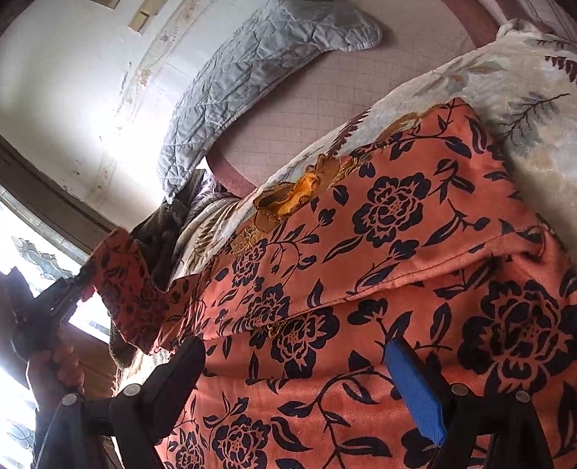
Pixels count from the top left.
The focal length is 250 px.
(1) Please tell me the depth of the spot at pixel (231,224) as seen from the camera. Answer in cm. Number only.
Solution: 52.1
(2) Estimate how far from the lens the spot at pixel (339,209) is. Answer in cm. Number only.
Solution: 22.6
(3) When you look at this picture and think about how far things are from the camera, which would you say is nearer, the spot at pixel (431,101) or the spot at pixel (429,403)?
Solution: spot at pixel (429,403)
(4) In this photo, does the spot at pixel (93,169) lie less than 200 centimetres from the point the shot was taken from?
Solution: yes
